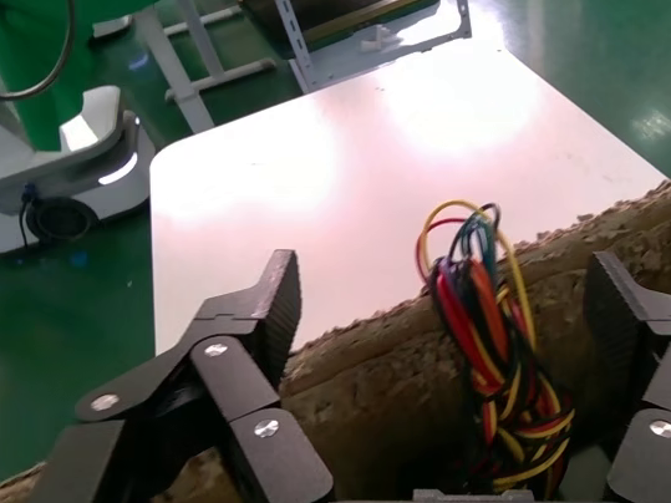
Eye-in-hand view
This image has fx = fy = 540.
Please tell me the depth of the white counter near <372, 177> as seen from the camera. [metres] 0.71
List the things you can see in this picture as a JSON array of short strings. ["black gripper fingers", "bundle of multicoloured wires", "white tabletop", "rough brown object with ragged edges", "green floor", "white wheeled base", "metal frame legs"]
Tell me: pixel <641, 47> or pixel <365, 244>, which is nearer the camera? pixel <365, 244>
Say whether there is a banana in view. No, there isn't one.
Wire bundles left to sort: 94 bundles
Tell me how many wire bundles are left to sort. There are 94 bundles left to sort.
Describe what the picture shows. A black two-fingered gripper is positioned around a bundle of colourful wires and a rough brown object, with a shiny white tabletop and a green floor beyond.
